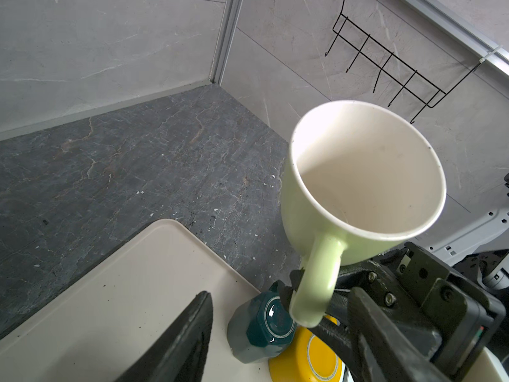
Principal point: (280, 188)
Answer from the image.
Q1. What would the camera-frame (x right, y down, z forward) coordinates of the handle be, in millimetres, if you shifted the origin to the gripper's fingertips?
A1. [14, -4, -3]

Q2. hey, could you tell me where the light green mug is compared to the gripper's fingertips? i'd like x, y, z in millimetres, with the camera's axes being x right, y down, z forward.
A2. [49, -81, 47]

